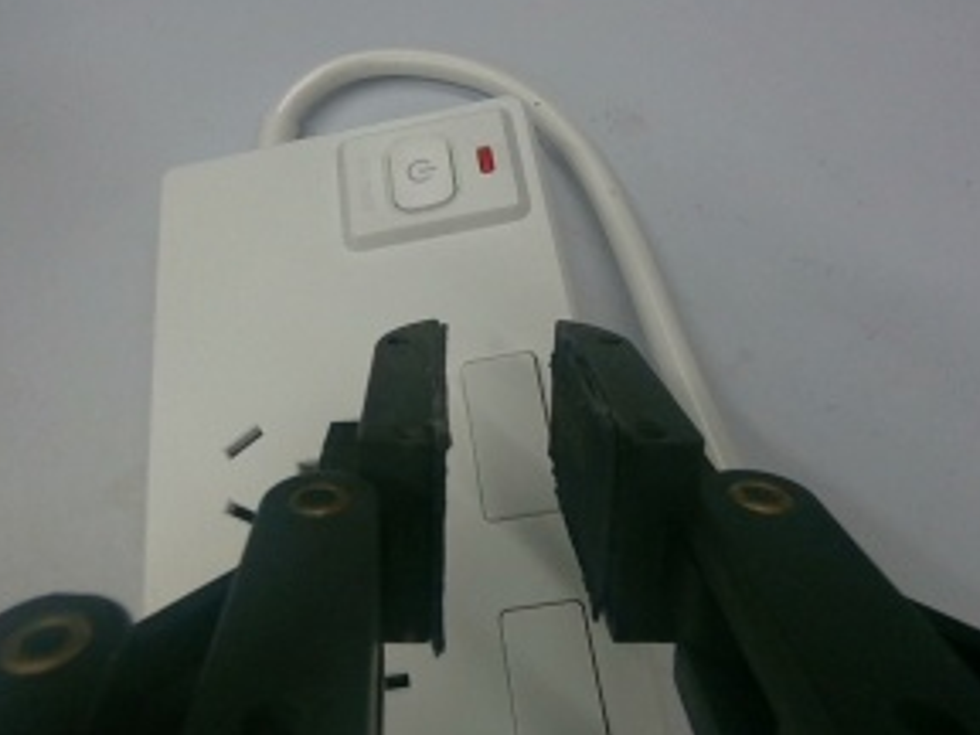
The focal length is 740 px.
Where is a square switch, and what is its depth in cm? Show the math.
Position in the image: (423, 175)
Endpoints: (393, 177), (450, 170)
Size in the image = √((450 − 393)² + (177 − 170)²) = 57 px
Physical size ≈ 1.2 cm
Depth = focal length × physical size ÷ size in the image = 740 × 1.2 ÷ 57 = 15.6 cm
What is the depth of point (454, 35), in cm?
20.4
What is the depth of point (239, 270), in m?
0.156
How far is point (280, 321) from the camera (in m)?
0.149
